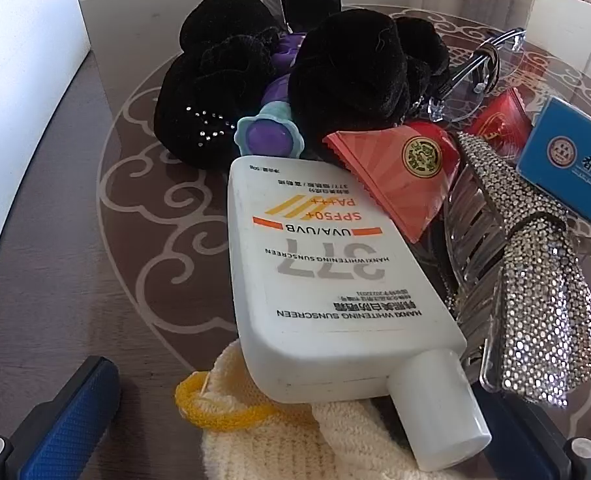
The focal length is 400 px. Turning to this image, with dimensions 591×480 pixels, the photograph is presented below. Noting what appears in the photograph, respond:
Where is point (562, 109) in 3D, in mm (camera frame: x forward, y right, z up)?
(75, 62, 31)

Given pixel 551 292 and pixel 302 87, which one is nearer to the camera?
pixel 551 292

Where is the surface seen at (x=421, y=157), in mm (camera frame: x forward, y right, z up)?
(119, 39, 26)

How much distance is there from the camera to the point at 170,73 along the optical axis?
6.50 inches

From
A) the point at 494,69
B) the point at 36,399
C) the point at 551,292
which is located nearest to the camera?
the point at 551,292

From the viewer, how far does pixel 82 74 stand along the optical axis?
222 millimetres

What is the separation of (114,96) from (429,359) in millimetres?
210

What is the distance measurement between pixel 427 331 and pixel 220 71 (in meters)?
0.125

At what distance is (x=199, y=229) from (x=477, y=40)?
259 millimetres

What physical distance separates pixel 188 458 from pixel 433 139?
4.76 inches

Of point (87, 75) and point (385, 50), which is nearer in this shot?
point (385, 50)

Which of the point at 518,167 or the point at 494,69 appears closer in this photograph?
the point at 518,167

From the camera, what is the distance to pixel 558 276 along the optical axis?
7.3cm

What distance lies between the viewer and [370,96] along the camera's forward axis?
12.3 centimetres

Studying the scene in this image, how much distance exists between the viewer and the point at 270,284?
8.6 centimetres

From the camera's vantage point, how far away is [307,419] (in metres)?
0.082

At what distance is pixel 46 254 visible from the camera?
13.8 cm

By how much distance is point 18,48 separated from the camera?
14.4 cm

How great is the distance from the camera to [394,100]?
124mm

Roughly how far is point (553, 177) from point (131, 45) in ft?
0.887

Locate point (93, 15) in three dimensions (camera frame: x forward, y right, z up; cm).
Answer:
(29.3, -18.3, 20.6)

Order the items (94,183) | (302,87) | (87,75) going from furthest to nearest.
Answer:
1. (87,75)
2. (94,183)
3. (302,87)

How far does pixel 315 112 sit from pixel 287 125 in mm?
11
